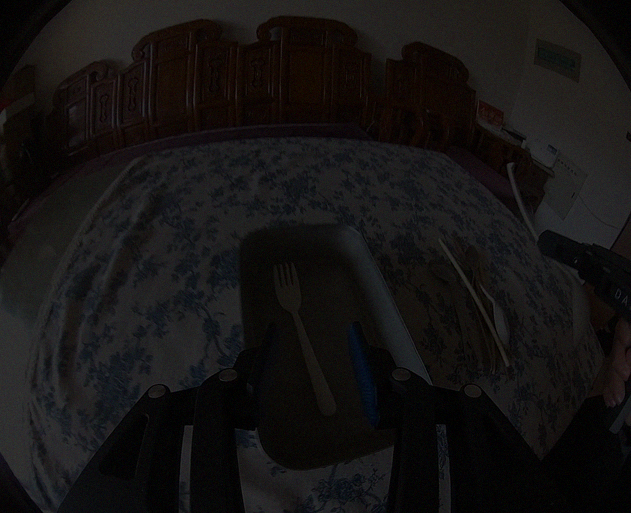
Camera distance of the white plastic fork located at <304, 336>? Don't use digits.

Two hundred eighteen millimetres.

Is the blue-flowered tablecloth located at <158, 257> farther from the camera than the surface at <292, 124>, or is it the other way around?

The surface at <292, 124>.

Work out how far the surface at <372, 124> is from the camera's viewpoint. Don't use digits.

One thousand twenty-nine millimetres.

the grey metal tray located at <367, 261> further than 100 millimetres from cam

Yep.

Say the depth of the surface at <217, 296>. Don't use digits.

Two hundred forty-one millimetres.

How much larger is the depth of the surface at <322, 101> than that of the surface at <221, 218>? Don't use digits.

Seven hundred seventeen millimetres.

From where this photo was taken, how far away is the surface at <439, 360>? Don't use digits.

Two hundred eleven millimetres.

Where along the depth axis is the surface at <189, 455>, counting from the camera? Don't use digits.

One hundred thirty millimetres.

